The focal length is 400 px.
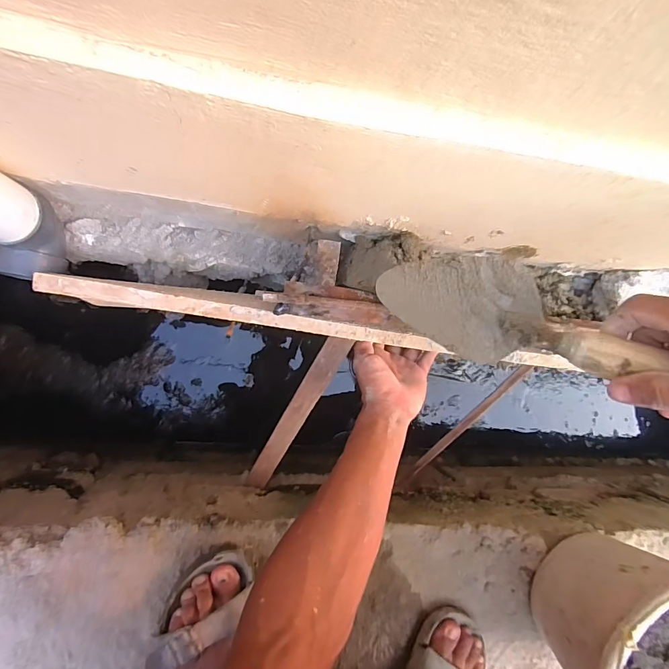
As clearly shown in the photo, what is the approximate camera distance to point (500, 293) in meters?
0.33

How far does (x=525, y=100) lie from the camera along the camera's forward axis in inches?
8.50

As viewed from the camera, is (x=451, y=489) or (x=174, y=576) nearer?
(x=174, y=576)

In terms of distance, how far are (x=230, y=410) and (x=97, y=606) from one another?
1.355 ft

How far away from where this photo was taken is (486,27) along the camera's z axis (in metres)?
0.17

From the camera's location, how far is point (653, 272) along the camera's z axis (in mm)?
459

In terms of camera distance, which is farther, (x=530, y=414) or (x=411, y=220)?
(x=530, y=414)

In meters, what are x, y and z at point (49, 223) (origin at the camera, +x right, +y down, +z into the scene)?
(-0.302, -0.118, 0.420)

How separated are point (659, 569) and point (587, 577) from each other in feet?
0.23

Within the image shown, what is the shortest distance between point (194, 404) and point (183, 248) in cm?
40.5

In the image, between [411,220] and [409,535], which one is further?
[409,535]

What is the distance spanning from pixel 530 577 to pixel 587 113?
1.820 ft

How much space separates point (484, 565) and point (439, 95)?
21.62 inches

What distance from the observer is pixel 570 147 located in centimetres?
24.0

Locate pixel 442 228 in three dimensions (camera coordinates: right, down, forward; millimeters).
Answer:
(106, -103, 386)

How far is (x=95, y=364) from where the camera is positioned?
77.7cm

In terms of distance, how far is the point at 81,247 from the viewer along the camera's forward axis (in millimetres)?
480

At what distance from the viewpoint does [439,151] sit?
24.5 centimetres

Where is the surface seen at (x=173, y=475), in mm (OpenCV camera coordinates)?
(-251, 220, 619)

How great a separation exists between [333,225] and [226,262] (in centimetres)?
15.7

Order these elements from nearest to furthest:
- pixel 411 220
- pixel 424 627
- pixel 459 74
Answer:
pixel 459 74 < pixel 411 220 < pixel 424 627

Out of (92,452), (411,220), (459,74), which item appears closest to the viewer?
(459,74)

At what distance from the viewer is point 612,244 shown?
0.39 meters
